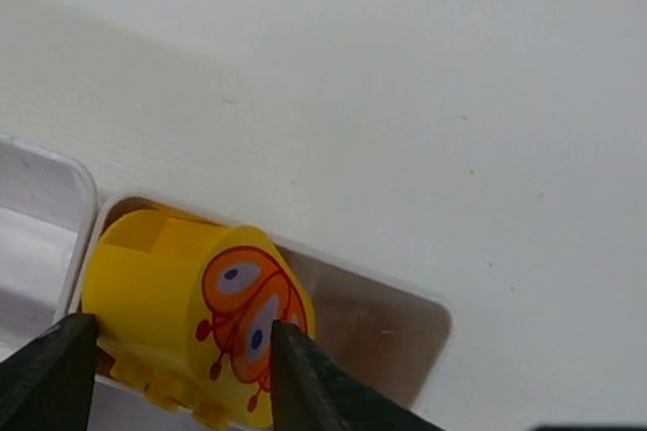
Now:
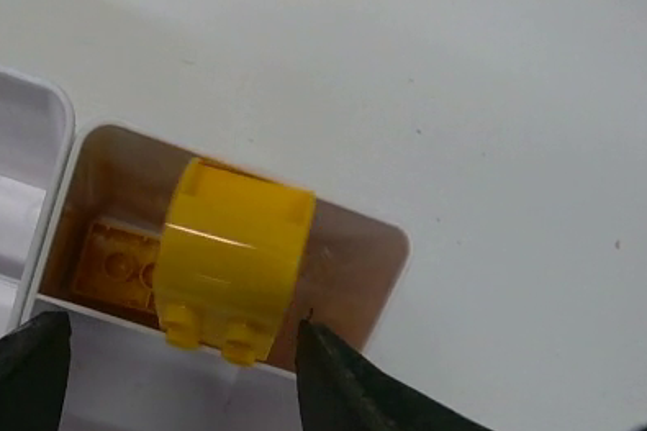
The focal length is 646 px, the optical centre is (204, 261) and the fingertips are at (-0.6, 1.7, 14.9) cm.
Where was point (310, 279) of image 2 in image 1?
[350, 338]
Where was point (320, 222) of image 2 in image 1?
[356, 289]
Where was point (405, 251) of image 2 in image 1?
[448, 326]
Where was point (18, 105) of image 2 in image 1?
[45, 172]
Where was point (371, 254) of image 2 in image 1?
[412, 325]
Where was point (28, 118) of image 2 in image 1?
[56, 182]
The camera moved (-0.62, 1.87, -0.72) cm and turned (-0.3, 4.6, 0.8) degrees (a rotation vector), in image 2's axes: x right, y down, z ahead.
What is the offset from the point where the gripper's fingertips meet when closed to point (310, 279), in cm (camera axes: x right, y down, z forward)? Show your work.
Match in image 1: (350, 338)
Lens distortion: small
With the camera's turn undone = (350, 338) rotated by (0.3, -4.6, -0.8) degrees = (297, 332)
Parallax in y = 332 - 279 = 53 px
Pixels from centre = 332 - 261 = 71 px
Depth = (focal length · move down - pixels from centre · move ahead) / parallax = (646 · 1.87 - 71 · (-0.72)) / 53 = (1208.02 - (-51.12)) / 53 = 1259.14 / 53 = 23.8 cm
Right of the camera = (x - centre x) · depth / focal length = (310 - 204) · 23.8 / 646 = 3.9 cm
Down from the camera = (y - centre y) · depth / focal length = (279 - 261) · 23.8 / 646 = 0.7 cm
Offset = (right, down, depth) - fingertips = (3.9, 0.7, 23.8) - (-0.6, 1.7, 14.9) = (4.5, -1.0, 8.9) cm
Between the fingers? no
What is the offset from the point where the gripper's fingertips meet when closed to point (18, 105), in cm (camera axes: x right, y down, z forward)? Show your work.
Match in image 1: (45, 172)
Lens distortion: small
With the camera's turn undone = (45, 172) rotated by (0.3, -4.6, -0.8) degrees = (-13, 169)
Parallax in y = 169 - 105 = 64 px
Pixels from centre = 169 - 261 = -92 px
Depth = (focal length · move down - pixels from centre · move ahead) / parallax = (646 · 1.87 - (-92) · (-0.72)) / 64 = (1208.02 - 66.24) / 64 = 1141.78 / 64 = 17.8 cm
Right of the camera = (x - centre x) · depth / focal length = (18 - 204) · 17.8 / 646 = -5.1 cm
Down from the camera = (y - centre y) · depth / focal length = (105 - 261) · 17.8 / 646 = -4.3 cm
Offset = (right, down, depth) - fingertips = (-5.1, -4.3, 17.8) - (-0.6, 1.7, 14.9) = (-4.5, -6.0, 2.9) cm
Between the fingers? no
